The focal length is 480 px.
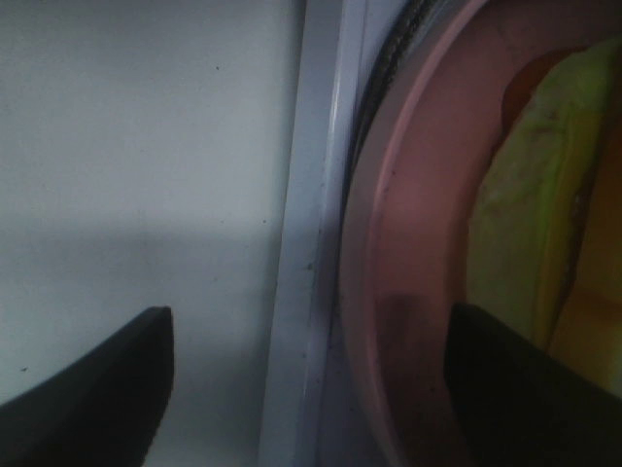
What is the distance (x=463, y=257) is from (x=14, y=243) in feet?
0.51

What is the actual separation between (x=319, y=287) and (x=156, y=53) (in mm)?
102

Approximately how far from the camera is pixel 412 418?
6.68 inches

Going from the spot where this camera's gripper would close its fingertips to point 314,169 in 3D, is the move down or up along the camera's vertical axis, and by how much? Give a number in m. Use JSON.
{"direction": "up", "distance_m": 0.046}

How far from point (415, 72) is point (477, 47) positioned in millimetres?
54

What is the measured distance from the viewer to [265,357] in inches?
8.17

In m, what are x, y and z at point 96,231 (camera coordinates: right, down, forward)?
(-0.076, 0.006, 0.173)

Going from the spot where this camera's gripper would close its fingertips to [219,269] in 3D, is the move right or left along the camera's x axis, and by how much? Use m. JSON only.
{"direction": "left", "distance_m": 0.037}

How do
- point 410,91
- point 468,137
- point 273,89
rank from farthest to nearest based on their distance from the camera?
point 273,89 > point 468,137 > point 410,91

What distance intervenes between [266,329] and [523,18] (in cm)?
15.3

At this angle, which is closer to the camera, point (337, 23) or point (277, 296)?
point (337, 23)

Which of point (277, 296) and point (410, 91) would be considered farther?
point (277, 296)

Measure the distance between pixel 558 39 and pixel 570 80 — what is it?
20 millimetres

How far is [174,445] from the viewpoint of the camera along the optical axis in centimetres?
19.3

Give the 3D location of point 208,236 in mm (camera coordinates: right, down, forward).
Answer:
(-40, 9, 191)

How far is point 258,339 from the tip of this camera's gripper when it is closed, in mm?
90

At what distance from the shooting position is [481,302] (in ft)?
0.56

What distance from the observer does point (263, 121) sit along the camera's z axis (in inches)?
7.76

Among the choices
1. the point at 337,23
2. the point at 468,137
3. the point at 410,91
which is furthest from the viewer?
the point at 468,137

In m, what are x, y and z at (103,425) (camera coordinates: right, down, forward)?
(-0.034, 0.035, 0.081)

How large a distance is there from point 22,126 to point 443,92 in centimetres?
14.0

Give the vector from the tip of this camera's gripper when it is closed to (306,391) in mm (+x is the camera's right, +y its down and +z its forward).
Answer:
(-2, 27, 41)

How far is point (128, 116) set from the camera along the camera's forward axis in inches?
6.85

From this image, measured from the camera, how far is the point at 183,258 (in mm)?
188

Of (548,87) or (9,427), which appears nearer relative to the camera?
(9,427)

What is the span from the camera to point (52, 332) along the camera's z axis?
0.17m

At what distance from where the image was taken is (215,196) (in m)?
0.19
